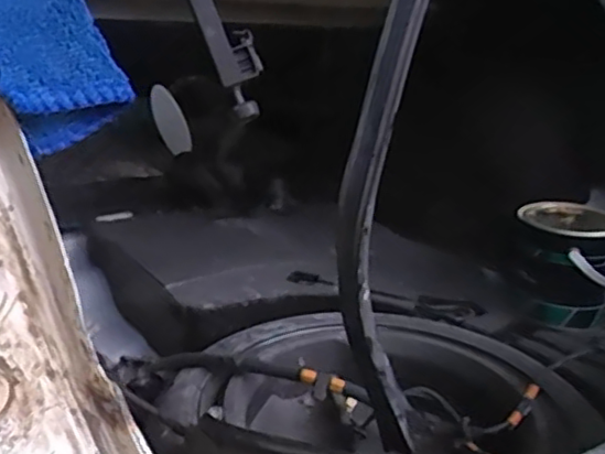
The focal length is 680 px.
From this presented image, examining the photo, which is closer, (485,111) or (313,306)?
(313,306)

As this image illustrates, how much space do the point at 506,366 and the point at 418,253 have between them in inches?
16.88

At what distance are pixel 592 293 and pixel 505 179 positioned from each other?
0.537m

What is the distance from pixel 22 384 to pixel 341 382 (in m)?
0.665

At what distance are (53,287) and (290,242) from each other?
1.125 metres

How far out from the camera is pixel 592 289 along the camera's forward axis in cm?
102.8

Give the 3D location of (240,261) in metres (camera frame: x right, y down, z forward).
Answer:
(-0.111, 0.062, 1.226)

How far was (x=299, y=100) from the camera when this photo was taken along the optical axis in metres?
1.772

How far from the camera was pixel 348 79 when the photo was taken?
1.624 metres

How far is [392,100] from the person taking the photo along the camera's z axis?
1.626ft

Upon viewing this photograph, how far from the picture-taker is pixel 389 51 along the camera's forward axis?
509 mm

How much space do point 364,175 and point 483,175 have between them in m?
1.138

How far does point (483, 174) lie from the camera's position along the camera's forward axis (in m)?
1.574

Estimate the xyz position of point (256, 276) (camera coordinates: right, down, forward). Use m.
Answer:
(-0.079, 0.084, 1.166)

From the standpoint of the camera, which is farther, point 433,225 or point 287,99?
point 287,99

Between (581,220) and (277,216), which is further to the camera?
(277,216)

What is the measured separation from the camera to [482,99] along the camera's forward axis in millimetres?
1451

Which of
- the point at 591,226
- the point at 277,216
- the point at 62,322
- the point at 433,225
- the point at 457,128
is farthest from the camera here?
the point at 457,128

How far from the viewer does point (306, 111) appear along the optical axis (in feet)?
5.825

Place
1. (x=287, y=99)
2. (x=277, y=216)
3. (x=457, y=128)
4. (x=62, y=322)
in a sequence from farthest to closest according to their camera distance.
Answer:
(x=287, y=99) → (x=457, y=128) → (x=277, y=216) → (x=62, y=322)

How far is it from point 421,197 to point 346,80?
507 mm

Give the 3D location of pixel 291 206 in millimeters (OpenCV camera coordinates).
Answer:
(-24, -45, 1487)

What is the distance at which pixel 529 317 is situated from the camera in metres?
1.067
